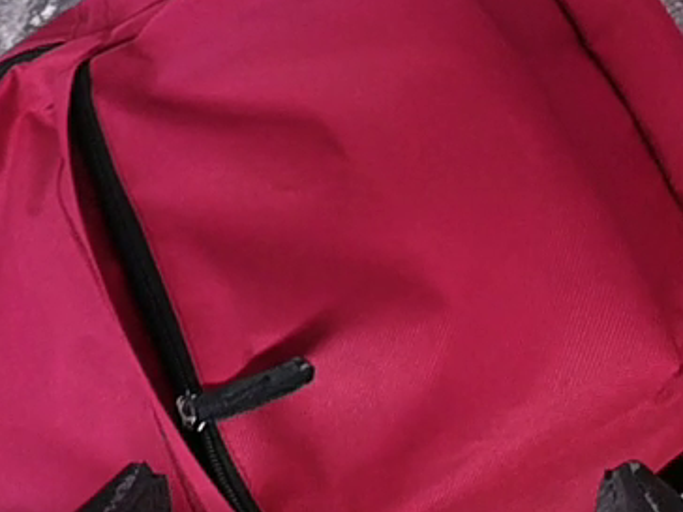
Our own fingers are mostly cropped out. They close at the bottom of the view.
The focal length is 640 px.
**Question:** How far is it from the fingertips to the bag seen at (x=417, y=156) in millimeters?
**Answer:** 127 millimetres.

